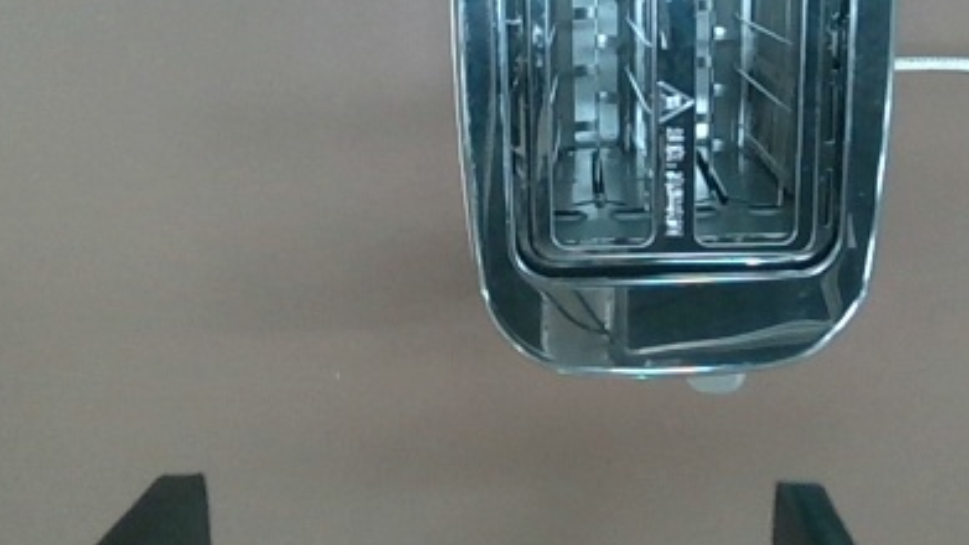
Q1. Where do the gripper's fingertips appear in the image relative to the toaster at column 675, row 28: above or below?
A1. Below.

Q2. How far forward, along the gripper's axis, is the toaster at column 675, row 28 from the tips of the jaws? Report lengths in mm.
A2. 180 mm.

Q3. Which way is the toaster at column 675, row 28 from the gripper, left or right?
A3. Right.

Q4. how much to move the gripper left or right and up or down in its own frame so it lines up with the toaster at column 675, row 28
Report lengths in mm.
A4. Right: 51 mm, up: 83 mm.

